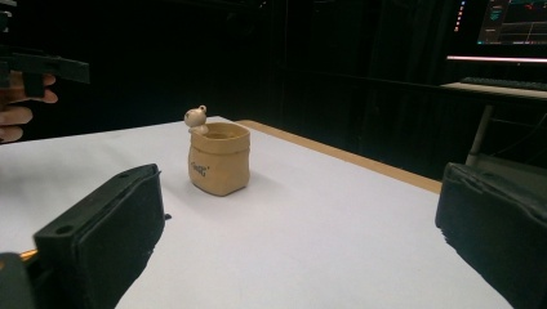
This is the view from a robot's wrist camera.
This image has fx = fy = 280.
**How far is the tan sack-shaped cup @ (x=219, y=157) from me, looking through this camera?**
33.7cm.

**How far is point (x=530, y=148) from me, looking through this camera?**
149.2cm.

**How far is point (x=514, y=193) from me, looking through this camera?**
6.4cm.

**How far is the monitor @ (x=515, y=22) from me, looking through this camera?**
122.9cm.

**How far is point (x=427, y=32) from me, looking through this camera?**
145.1cm.

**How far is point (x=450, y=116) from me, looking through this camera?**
158.8cm.

